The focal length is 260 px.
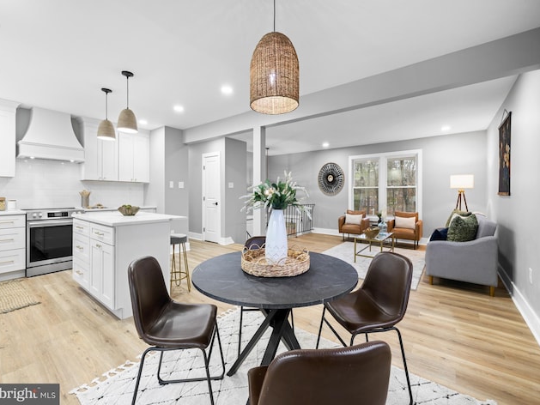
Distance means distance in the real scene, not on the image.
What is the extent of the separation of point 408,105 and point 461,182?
2273mm

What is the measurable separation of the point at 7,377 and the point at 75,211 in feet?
10.0

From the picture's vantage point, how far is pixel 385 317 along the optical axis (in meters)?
1.54

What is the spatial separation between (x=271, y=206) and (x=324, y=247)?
4649mm

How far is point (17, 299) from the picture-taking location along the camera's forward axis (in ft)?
9.44

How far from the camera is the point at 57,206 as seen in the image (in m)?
4.46

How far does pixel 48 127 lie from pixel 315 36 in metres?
4.45

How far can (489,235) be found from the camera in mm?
3260

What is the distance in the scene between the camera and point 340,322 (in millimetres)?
1502

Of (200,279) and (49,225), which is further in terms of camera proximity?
(49,225)

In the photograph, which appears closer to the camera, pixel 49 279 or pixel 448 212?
pixel 49 279

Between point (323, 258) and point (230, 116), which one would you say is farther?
point (230, 116)

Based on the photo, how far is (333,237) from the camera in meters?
7.33

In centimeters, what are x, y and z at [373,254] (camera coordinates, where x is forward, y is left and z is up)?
(503, -202, -101)

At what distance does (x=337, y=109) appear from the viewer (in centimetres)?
340

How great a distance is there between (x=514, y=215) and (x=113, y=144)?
634 cm

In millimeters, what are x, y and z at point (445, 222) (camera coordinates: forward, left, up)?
(6123, -4149, -479)

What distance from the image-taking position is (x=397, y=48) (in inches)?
98.3

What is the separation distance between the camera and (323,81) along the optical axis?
322 cm

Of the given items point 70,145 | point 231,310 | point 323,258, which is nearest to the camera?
point 323,258

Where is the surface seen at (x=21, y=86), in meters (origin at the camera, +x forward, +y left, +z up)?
(3.35, 3.25, 1.52)

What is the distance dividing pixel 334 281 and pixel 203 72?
279 cm

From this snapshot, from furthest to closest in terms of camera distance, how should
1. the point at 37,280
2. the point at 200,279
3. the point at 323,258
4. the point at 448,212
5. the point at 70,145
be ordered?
the point at 448,212, the point at 70,145, the point at 37,280, the point at 323,258, the point at 200,279
